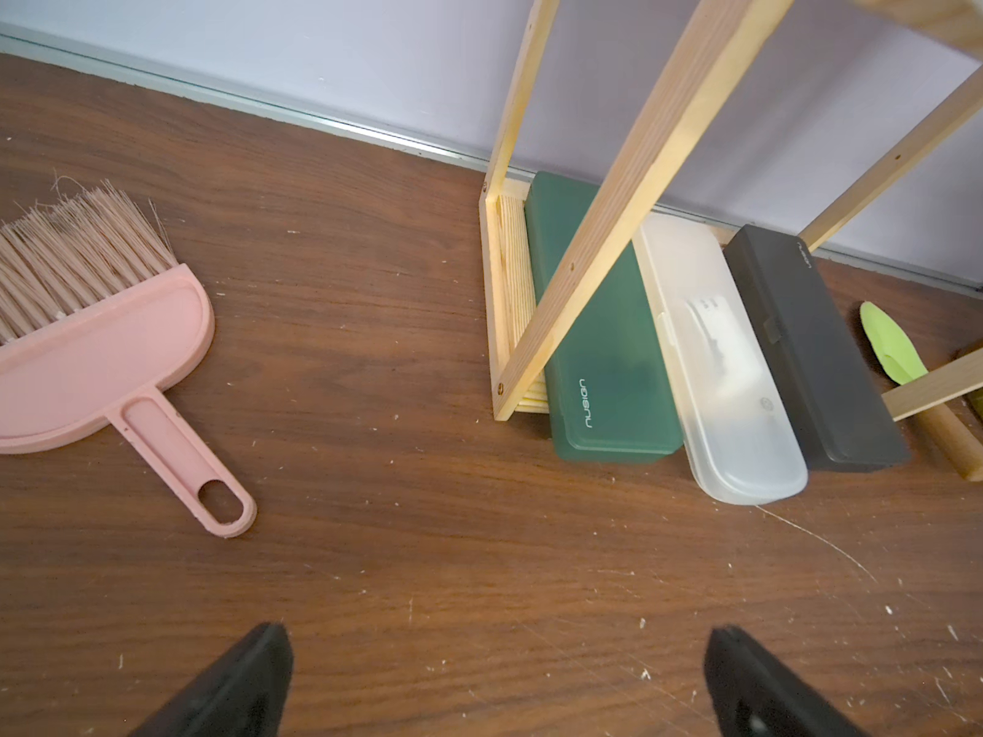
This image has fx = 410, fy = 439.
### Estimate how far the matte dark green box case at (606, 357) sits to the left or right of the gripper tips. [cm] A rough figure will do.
6 cm right

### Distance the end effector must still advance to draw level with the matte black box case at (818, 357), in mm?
~219 mm

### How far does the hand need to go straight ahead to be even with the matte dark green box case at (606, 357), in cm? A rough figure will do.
~16 cm

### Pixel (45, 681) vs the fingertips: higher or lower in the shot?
lower

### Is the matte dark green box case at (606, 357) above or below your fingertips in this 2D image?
above

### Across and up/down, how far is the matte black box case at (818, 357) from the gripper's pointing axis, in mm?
233 mm right / 26 mm down

